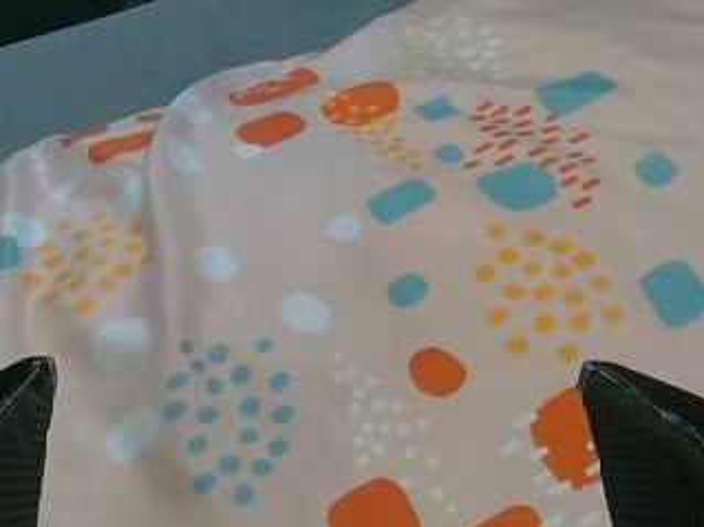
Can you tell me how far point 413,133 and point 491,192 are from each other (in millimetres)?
46

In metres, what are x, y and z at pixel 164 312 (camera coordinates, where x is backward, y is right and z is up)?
(-0.314, -0.068, -0.018)

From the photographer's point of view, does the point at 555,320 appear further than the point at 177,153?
No

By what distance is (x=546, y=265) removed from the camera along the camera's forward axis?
32.3 centimetres

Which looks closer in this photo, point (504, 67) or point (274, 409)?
point (274, 409)

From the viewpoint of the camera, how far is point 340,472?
28.1 centimetres

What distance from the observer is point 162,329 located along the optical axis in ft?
1.019

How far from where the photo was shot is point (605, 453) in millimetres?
113

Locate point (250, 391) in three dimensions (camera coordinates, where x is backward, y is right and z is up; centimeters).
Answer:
(-29.5, -3.4, -4.3)

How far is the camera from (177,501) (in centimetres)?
27.9

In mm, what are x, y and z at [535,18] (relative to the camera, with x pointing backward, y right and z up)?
(-431, 85, 115)

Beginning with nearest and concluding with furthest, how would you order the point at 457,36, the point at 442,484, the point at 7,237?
the point at 442,484, the point at 7,237, the point at 457,36

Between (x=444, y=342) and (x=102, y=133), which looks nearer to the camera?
(x=444, y=342)

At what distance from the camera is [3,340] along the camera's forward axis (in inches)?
12.65

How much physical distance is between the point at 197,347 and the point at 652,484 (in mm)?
223

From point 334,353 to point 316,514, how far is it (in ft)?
0.181

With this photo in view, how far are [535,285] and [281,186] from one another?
0.342 ft

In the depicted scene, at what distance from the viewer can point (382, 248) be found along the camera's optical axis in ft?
1.074

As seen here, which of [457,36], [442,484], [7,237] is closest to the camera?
[442,484]

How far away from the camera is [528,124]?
370 millimetres

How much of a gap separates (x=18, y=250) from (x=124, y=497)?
123 mm

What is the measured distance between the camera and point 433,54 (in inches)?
16.49
